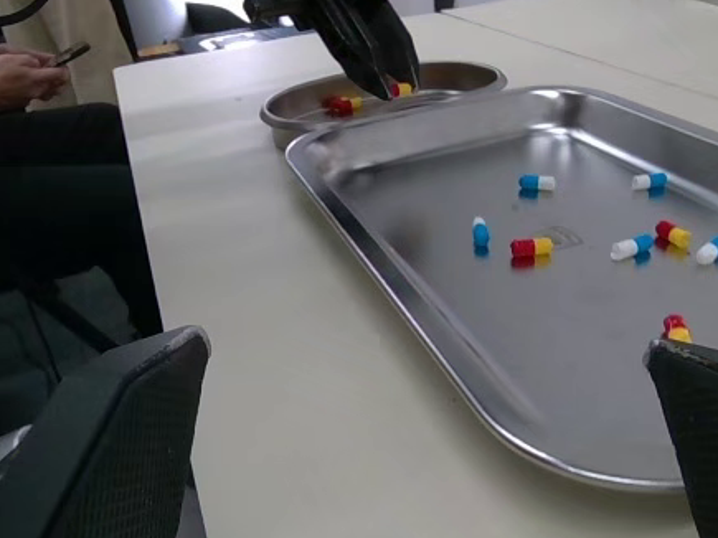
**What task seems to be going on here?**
Sorting capsules by colour

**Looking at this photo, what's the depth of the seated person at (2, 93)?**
about 1.074 metres

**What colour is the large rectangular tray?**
Silver grey

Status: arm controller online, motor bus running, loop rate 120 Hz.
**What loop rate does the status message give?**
120 Hz

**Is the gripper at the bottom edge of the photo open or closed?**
The gripper is open, with its two fingers wide apart.

